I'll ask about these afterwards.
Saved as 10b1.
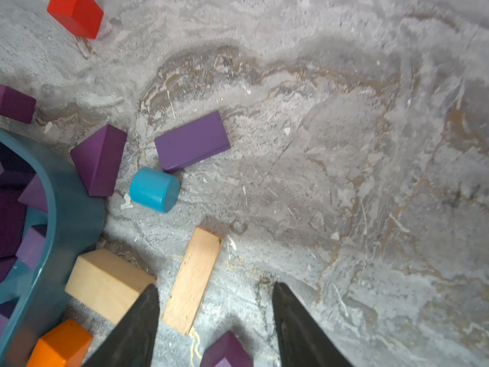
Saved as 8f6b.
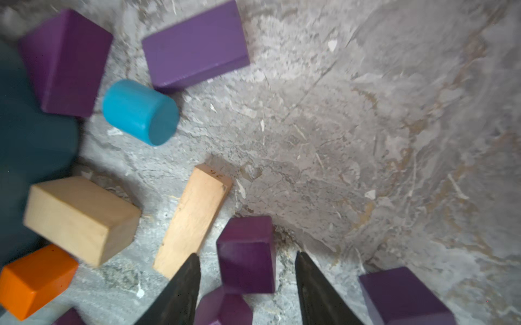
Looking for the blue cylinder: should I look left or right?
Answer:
left
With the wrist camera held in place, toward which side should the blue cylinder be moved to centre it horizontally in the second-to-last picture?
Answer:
right
